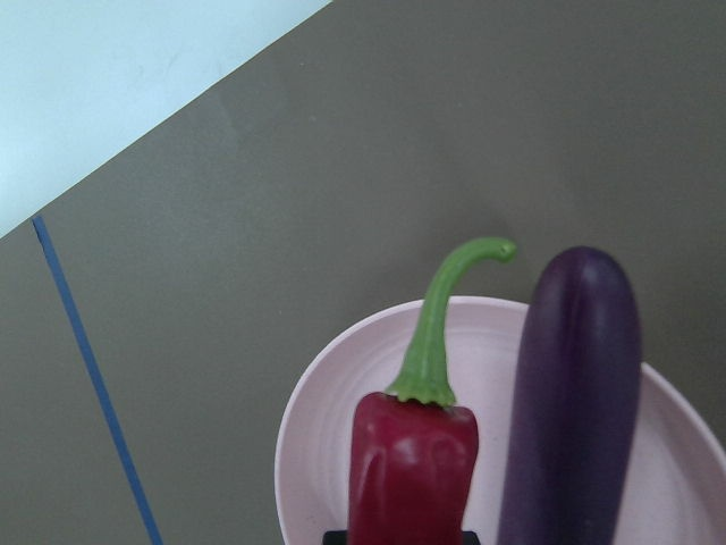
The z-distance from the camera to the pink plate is 208 millimeters.
